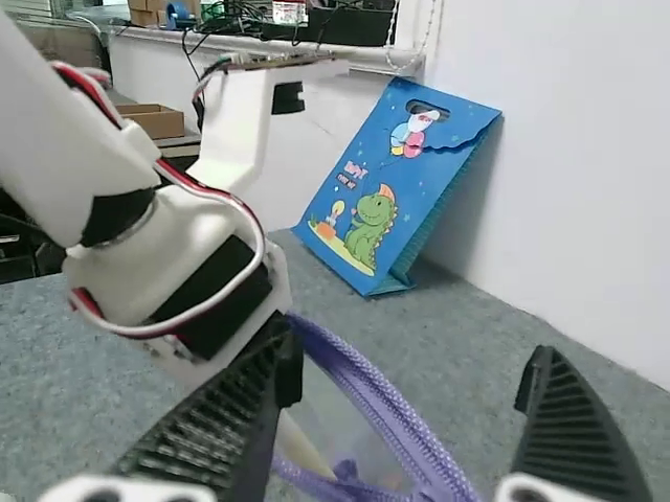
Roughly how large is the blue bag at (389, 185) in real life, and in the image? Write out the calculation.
Real span ~ 25.6 cm
Edges: (341, 276), (439, 92)
Span in pixels = sqrt((439 - 341)**2 + (276 - 92)**2) = 208 px
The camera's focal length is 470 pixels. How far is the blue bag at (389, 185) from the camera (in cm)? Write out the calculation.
Depth = focal length * real span / span in pixels = 470 * 25.6 / 208 = 57.8 cm
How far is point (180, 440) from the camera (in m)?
0.085
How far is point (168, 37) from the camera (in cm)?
123.1
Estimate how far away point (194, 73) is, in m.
1.178
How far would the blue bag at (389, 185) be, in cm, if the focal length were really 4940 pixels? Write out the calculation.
Depth = focal length * real span / span in pixels = 4940 * 25.6 / 208 = 608.0 cm
